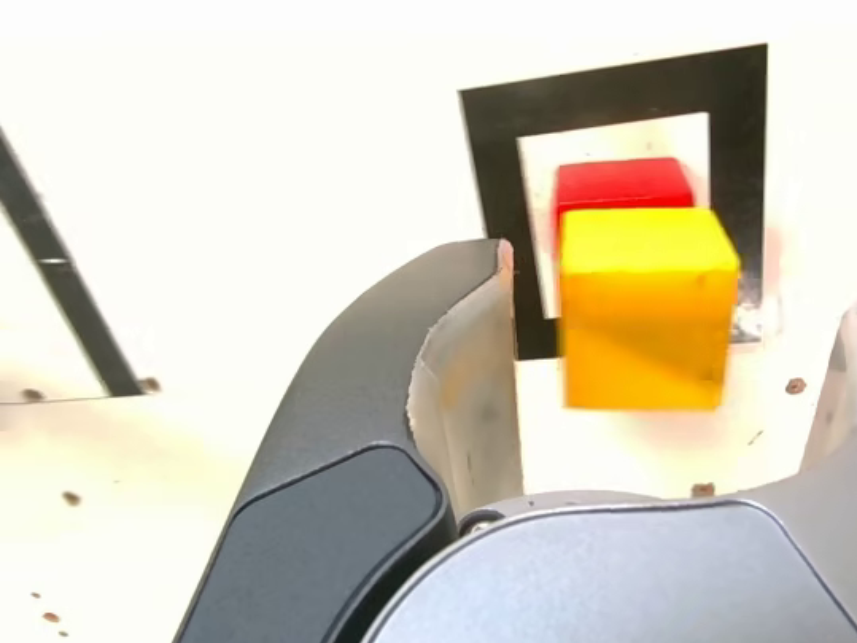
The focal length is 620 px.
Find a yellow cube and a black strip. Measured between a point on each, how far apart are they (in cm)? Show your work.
Yellow cube: pixel (647, 276), depth ~ 14.4 cm
Black strip: pixel (34, 225), depth ~ 24.5 cm
Gap in the image plane ~ 22.2 cm
Depth gap = 24.5 - 14.4 = 10.1 cm
Straight-line distance = sqrt(gap in the image plane**2 + depth gap**2) = sqrt(22.2**2 + 10.1**2) = 24.4 cm
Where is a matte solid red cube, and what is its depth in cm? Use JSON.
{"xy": [644, 183], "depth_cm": 18.7}
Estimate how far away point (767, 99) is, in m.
0.195
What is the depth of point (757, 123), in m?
0.199
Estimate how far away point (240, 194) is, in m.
0.230
